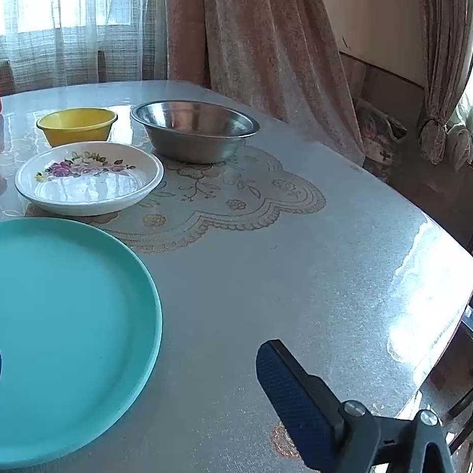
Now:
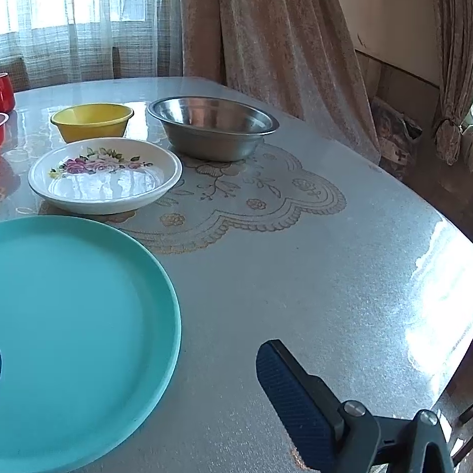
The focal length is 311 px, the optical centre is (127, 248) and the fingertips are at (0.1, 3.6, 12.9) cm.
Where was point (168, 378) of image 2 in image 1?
[149, 370]
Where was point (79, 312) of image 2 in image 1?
[65, 310]
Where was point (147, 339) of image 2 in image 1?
[130, 334]
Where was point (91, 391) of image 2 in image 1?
[78, 384]
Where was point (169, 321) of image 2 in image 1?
[151, 317]
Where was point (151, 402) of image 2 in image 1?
[133, 392]
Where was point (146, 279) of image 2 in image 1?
[129, 278]
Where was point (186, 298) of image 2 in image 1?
[167, 295]
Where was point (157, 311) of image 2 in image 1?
[139, 308]
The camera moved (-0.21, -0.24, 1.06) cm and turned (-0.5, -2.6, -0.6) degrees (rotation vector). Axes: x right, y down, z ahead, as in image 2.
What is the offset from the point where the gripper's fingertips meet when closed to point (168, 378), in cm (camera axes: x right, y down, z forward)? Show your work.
Same point in image 1: (149, 370)
Lens distortion: too large to triangulate
Depth by eye ≈ 14.8 cm
Right of the camera ≈ 2.1 cm
Down from the camera ≈ 6.6 cm
From the fingertips = (right, down, depth) − fingertips = (2.1, 6.6, 14.8) − (0.1, 3.6, 12.9) = (2.0, 3.0, 1.9) cm
Between the fingers? no
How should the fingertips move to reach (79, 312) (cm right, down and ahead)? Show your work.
Same point in image 1: (65, 310)
Lens distortion: small
Without the rotation = (65, 310) rotated by (0.5, 2.6, 0.6) degrees = (79, 306)
Shift in y = 306 − 312 = -6 px, too small to triangulate
Depth by eye ≈ 19.5 cm
Right of the camera = (x − centre x) × depth ÷ focal length = (79 − 127) × 19.5 ÷ 311 = -3.0 cm
Down from the camera = (y − centre y) × depth ÷ focal length = (312 − 248) × 19.5 ÷ 311 = 4.0 cm
From the fingertips = (right, down, depth) − fingertips = (-3.0, 4.0, 19.5) − (0.1, 3.6, 12.9) = (-3.1, 0.4, 6.6) cm
Between the fingers? no
